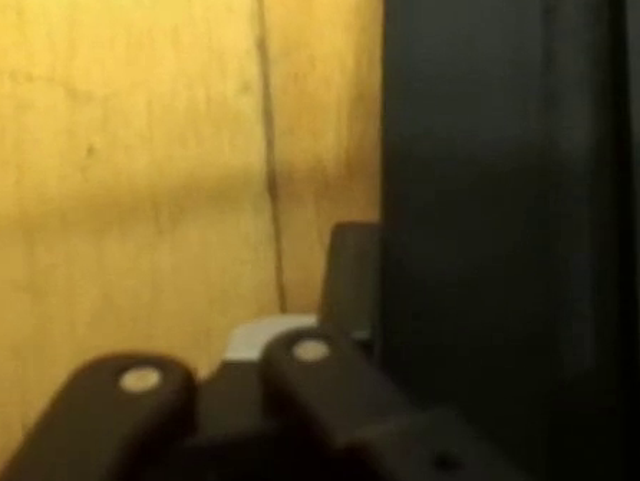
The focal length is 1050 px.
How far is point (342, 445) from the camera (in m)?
0.099
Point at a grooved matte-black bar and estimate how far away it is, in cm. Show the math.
Pixel: (500, 236)
Opposite edges: (383, 58), (608, 46)
Size in the image = sqrt((608 - 383)^2 + (58 - 46)^2) = 225 px
Actual size: about 3.7 cm
Distance = focal length * actual size / size in the image = 1050 * 3.7 / 225 = 17.3 cm
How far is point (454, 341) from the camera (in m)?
0.155
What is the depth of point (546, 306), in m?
0.157
